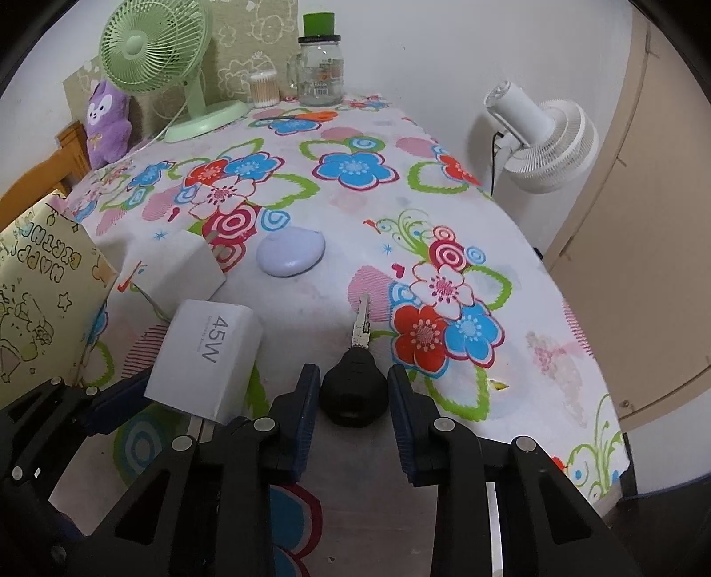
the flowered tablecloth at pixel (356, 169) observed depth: 0.241 metres
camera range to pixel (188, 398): 0.097 metres
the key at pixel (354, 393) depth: 0.111 metres
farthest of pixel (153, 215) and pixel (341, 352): pixel (153, 215)
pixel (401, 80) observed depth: 0.465 metres
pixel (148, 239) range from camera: 0.190 metres
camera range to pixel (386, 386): 0.118 metres
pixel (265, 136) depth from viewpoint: 0.304 metres
